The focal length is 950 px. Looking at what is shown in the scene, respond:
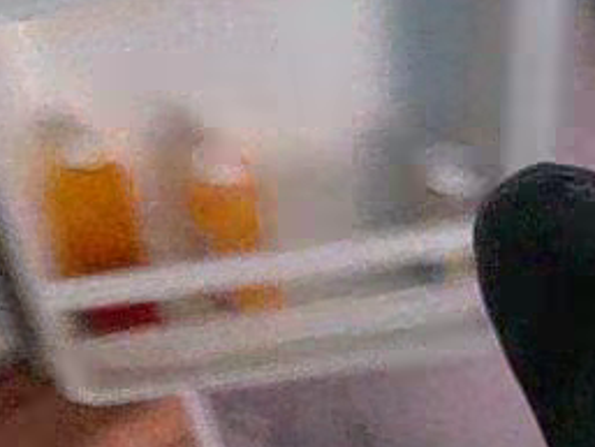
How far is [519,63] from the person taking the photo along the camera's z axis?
581mm

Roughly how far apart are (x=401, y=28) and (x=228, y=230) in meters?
0.178

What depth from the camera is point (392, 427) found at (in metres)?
1.045

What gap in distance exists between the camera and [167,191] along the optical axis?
674 millimetres

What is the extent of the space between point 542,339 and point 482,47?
538mm

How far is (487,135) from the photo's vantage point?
25.43 inches

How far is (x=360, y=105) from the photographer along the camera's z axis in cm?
66.3

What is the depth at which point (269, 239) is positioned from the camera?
711 mm

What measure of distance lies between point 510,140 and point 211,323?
240mm

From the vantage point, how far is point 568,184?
0.327 feet

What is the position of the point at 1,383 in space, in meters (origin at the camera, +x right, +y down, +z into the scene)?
(-0.279, 0.152, 0.872)

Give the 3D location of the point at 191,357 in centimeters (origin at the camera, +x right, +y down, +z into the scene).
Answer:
(-8.0, 10.0, 71.0)

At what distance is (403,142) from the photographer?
68.7 centimetres

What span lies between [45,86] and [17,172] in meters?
0.062

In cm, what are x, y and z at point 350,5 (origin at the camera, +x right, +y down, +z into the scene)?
(3.3, -14.0, 61.5)

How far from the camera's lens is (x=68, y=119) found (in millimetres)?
634
